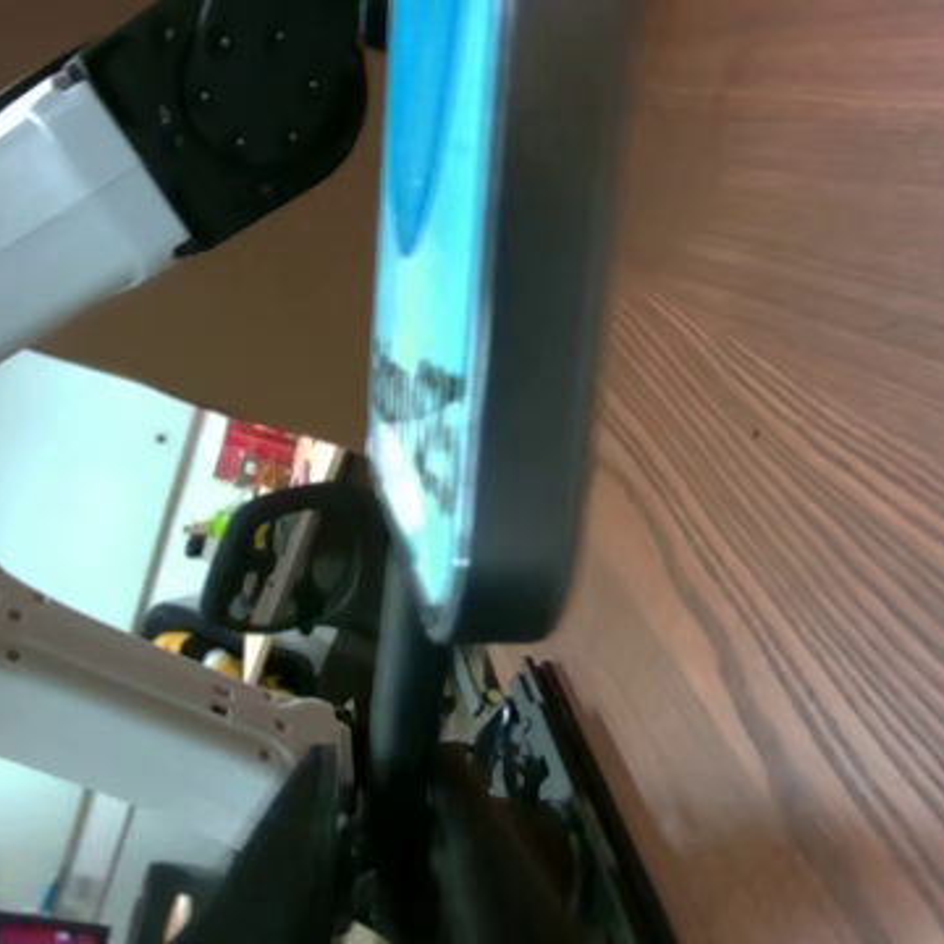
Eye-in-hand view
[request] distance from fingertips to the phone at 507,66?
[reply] 7.7 cm
